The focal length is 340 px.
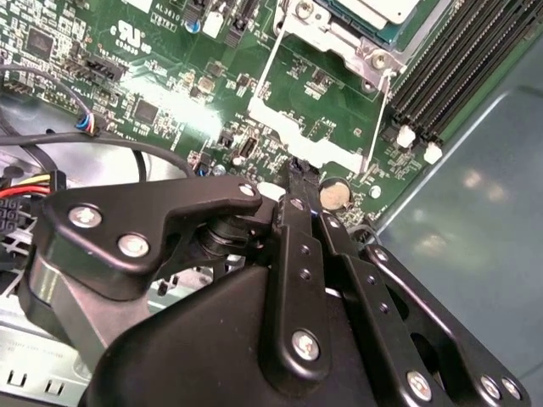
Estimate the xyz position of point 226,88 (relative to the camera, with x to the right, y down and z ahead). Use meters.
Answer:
(-0.024, -0.062, 0.182)

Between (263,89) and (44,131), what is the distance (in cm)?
13.8

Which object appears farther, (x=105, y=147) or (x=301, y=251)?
(x=105, y=147)

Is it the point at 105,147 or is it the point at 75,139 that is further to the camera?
the point at 105,147

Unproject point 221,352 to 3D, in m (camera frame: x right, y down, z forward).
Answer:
(-0.009, 0.028, 0.062)

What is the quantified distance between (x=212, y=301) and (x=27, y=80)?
179 millimetres

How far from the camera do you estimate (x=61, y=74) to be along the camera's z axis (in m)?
0.17

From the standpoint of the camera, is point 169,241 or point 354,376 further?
point 169,241

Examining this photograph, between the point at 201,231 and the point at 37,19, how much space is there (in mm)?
144

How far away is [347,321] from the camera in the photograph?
86mm

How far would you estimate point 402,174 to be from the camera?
213 millimetres

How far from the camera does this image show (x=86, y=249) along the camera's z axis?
0.06m

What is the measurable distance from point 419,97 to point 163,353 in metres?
0.18

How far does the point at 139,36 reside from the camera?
0.17 metres

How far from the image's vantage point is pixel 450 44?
17.2cm

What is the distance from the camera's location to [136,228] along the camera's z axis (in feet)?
0.24

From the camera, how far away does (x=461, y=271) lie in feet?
0.53
